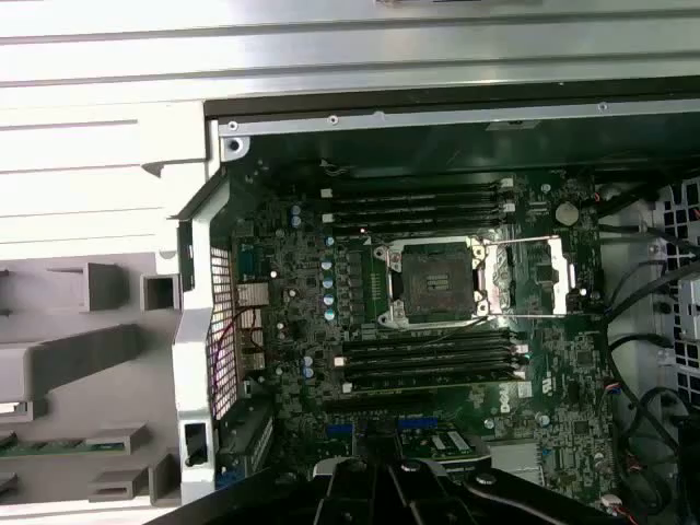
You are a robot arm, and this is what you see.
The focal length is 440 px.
Find the distance between the socket near <438, 282> and the camera. Reply in plain English.
=> Roughly 0.362 m from the viewpoint.
Find the distance between pixel <482, 58> and the camera. Reply in plain English.
=> Roughly 0.392 m from the viewpoint.
Find the distance between pixel <573, 303> and the camera. Reply in plain English.
=> Roughly 0.365 m from the viewpoint.
Find the distance between pixel <665, 319> and the camera. Reply in plain English.
=> Roughly 0.380 m from the viewpoint.
Find the distance between pixel <510, 63> and the camera. Reply in plain English.
=> Roughly 0.392 m from the viewpoint.
Find the distance between pixel <288, 90> and the camera. Reply in plain English.
=> Roughly 0.387 m from the viewpoint.
